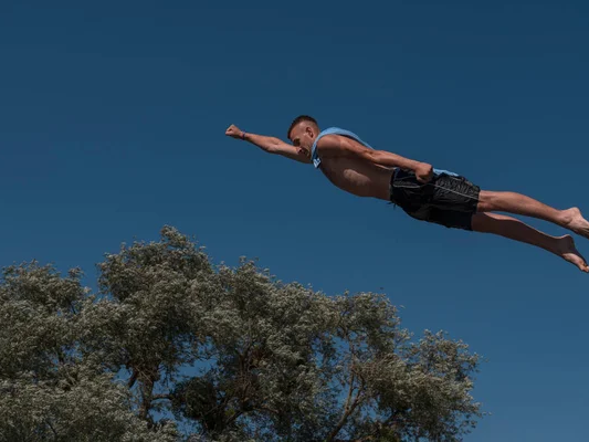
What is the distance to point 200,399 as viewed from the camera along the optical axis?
85.9ft

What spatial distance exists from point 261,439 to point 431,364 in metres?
6.12

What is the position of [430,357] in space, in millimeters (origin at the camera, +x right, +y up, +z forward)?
(4505, -4523, 27484)

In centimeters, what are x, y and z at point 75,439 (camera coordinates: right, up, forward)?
(-510, -509, 1931)

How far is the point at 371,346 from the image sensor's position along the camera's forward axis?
2768 centimetres

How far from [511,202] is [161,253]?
22323 millimetres

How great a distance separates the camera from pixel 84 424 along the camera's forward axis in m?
19.5

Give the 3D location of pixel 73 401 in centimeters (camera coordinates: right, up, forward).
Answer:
(-523, -428, 1959)

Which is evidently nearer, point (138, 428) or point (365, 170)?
point (365, 170)

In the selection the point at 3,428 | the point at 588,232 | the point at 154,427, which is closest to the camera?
the point at 588,232

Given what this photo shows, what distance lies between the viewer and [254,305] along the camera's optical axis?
2696 centimetres

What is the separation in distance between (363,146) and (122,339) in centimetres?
1810

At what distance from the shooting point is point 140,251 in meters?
28.4

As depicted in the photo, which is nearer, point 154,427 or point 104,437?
point 104,437

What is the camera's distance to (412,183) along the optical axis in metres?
7.71

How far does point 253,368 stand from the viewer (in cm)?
2646

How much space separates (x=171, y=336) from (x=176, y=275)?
6.29 feet

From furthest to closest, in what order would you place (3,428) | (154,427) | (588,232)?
(154,427) > (3,428) > (588,232)

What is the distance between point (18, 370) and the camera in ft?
74.9

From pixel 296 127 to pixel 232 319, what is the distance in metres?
17.2

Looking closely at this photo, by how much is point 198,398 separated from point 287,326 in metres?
3.60

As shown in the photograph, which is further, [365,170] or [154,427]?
[154,427]

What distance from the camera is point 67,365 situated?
75.9ft
